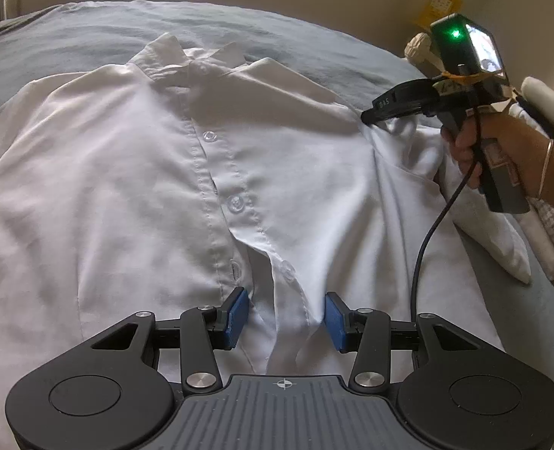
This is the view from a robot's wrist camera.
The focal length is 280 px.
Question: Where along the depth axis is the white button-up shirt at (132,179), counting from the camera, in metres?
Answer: I'd estimate 0.171 metres.

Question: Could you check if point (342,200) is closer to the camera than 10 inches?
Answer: Yes

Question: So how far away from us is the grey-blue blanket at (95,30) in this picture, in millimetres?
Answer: That's 312 millimetres.

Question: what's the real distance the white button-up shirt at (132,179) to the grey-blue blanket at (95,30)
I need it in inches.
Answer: Close to 15.0 inches.

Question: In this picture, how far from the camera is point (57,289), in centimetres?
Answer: 11.3 centimetres.

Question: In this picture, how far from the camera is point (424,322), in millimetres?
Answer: Depth: 86 millimetres.

